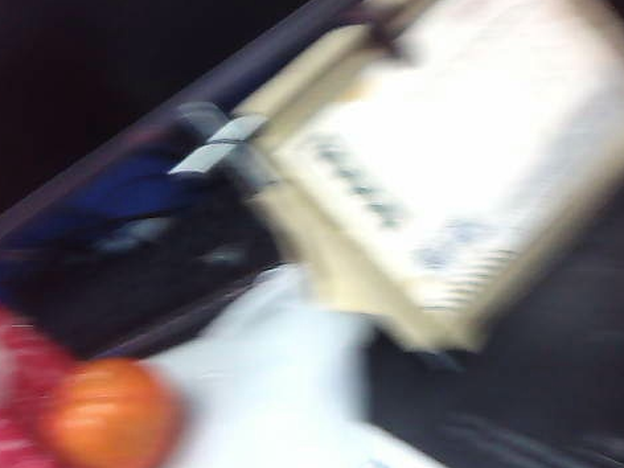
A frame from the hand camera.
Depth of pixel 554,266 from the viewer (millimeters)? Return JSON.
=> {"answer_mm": 304}
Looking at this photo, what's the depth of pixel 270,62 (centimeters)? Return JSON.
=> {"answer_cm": 45.6}
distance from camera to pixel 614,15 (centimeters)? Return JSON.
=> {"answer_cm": 39.7}
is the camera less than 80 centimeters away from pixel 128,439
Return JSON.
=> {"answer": true}
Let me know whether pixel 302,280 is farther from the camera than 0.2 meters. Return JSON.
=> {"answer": true}
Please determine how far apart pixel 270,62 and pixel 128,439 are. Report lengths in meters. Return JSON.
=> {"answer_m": 0.280}
